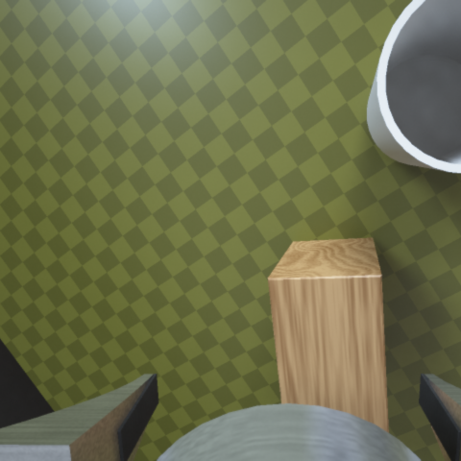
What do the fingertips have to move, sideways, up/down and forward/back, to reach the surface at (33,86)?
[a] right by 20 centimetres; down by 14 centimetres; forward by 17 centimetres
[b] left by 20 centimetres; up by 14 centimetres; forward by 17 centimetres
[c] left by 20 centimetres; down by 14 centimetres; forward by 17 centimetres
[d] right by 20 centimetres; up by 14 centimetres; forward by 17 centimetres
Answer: b
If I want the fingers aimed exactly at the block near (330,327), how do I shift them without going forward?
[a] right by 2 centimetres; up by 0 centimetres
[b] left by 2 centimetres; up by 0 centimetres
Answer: a
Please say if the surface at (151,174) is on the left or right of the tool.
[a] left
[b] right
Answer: a
